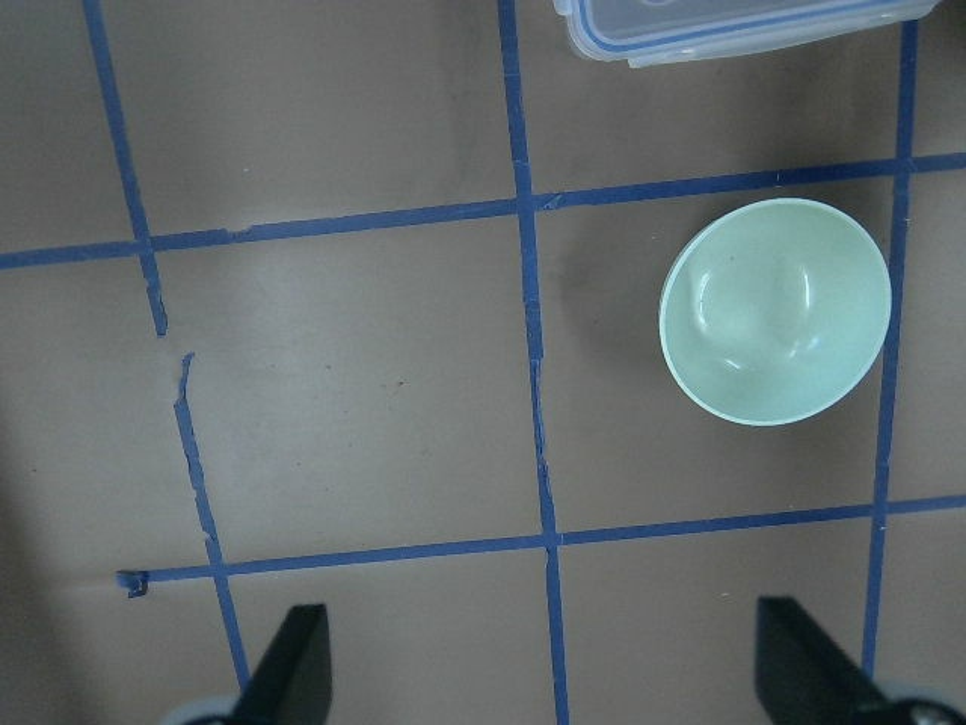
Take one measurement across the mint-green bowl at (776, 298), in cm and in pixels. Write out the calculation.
Real size ≈ 13.5 cm
Edge pixels: (690, 396), (859, 226)
Size in the image = √((859 - 690)² + (396 - 226)²) = 240 px
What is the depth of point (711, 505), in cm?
50.8
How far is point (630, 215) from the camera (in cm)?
44.9
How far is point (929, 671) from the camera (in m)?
0.551
